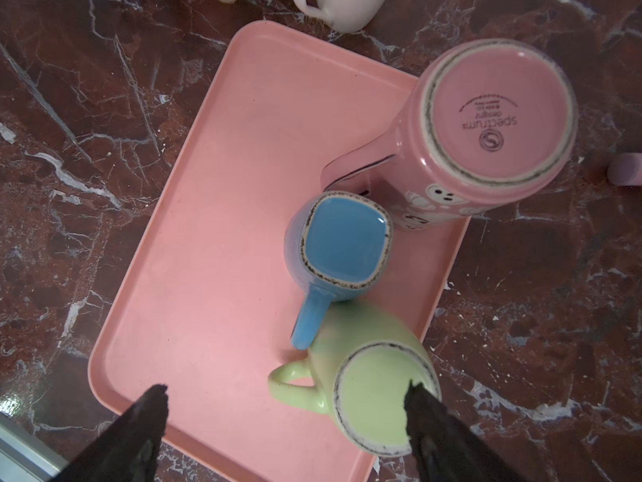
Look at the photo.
Compared with the jaws, the pink mug at (496, 113) is off to the right.
From where the picture was taken, the pink mug at (496, 113) is about 14.4 cm away.
The TCP, moving up or down in the tool frame to center on the pink mug at (496, 113), needs to go 8.0 cm up.
